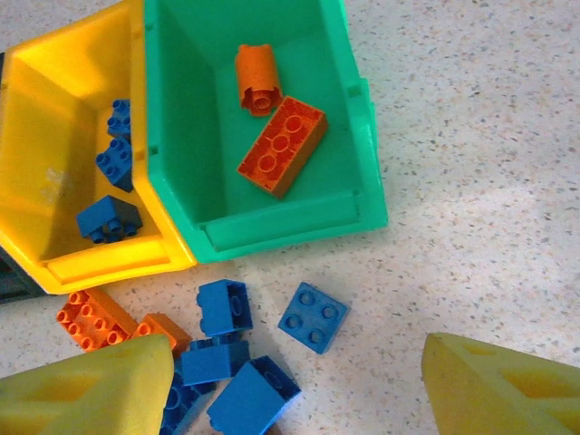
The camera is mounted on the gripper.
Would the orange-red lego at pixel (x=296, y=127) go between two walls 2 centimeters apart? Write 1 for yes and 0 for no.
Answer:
0
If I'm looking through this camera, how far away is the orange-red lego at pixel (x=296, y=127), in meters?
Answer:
0.245 meters
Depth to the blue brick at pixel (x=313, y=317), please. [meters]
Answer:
0.209 meters
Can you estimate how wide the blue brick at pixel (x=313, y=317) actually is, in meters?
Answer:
0.032 meters
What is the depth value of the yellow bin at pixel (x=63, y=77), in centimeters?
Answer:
28.1 centimeters
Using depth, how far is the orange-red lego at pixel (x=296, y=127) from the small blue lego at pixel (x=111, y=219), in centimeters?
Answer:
14.6 centimeters
